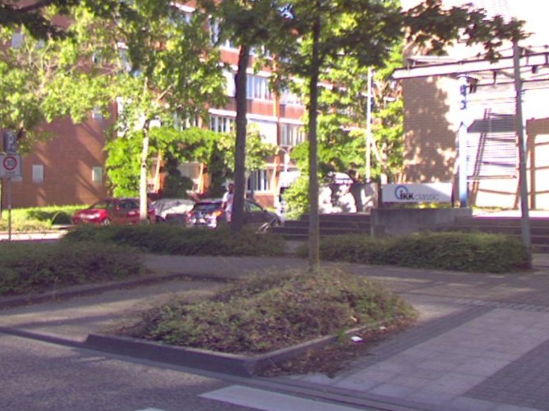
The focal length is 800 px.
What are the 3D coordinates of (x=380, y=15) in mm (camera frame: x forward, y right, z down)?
(10255, 1304, -2334)

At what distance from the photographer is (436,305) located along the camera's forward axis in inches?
391

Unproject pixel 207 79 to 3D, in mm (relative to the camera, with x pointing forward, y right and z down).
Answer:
(20699, -1763, -3181)

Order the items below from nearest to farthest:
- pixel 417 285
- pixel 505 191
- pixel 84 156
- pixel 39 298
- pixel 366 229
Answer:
pixel 39 298 < pixel 417 285 < pixel 366 229 < pixel 505 191 < pixel 84 156

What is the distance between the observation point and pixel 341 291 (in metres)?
8.54

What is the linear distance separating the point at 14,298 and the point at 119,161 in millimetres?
36752

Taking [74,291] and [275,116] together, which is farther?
[275,116]

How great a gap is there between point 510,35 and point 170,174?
42754mm

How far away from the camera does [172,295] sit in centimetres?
1145

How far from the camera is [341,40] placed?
9238 mm

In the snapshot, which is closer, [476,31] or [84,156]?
[476,31]

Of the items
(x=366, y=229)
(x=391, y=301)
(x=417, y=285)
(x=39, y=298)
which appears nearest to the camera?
(x=391, y=301)

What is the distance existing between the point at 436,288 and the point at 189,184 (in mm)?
40640

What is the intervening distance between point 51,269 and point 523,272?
7.14 meters

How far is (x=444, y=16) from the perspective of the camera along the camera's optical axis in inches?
326

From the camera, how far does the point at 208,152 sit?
5086 centimetres

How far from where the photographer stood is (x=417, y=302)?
404 inches

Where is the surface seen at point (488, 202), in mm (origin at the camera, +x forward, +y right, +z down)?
(24460, 6152, -117)

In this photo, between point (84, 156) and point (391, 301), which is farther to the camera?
point (84, 156)

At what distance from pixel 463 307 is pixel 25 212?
3632cm

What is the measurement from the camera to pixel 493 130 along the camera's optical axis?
79.7 feet

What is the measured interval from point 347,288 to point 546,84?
14904 mm

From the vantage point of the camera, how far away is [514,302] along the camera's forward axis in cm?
1022
